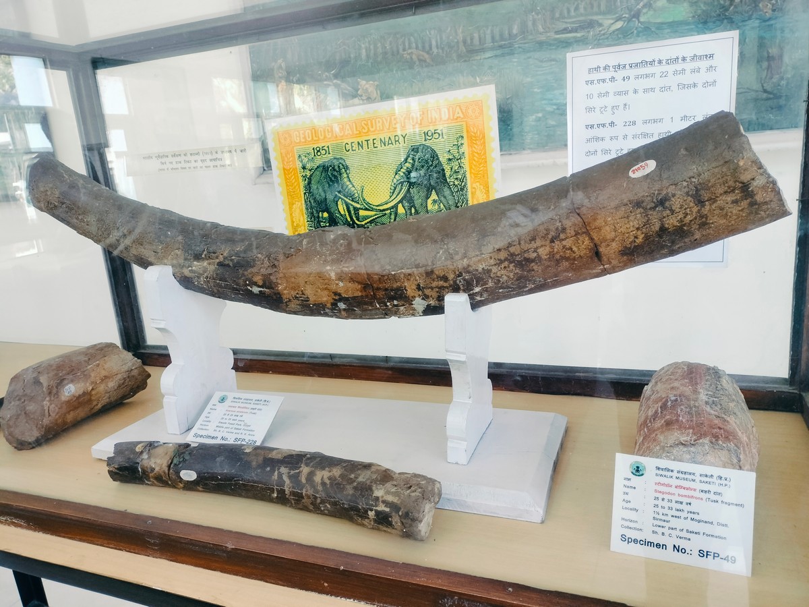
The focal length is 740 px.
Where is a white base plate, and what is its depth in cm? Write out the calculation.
Location: (412, 448)
Endpoints: (101, 441), (554, 467)
Span in pixels = √((554 - 101)² + (467 - 441)²) = 454 px
True span ≈ 57.0 cm
Distance = focal length × true span / span in pixels = 740 × 57.0 / 454 = 92.9 cm
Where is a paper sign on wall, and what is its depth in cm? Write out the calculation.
Location: (648, 100)
Endpoints: (567, 137), (737, 56)
Span in pixels = √((737 - 567)² + (137 - 56)²) = 188 px
True span ≈ 23.2 cm
Distance = focal length × true span / span in pixels = 740 × 23.2 / 188 = 91.3 cm
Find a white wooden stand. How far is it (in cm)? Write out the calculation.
Location: (371, 421)
Endpoints: (173, 360), (555, 460)
Span in pixels = √((555 - 173)² + (460 - 360)²) = 395 px
True span ≈ 50.3 cm
Distance = focal length × true span / span in pixels = 740 × 50.3 / 395 = 94.2 cm
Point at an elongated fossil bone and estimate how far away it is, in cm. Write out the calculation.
Location: (447, 243)
Endpoints: (40, 209), (787, 209)
Span in pixels = 787 - 40 = 747 px
True span ≈ 83.7 cm
Distance = focal length × true span / span in pixels = 740 × 83.7 / 747 = 82.9 cm
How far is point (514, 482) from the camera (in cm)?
81.9
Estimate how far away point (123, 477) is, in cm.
91.7
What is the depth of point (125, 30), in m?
1.188
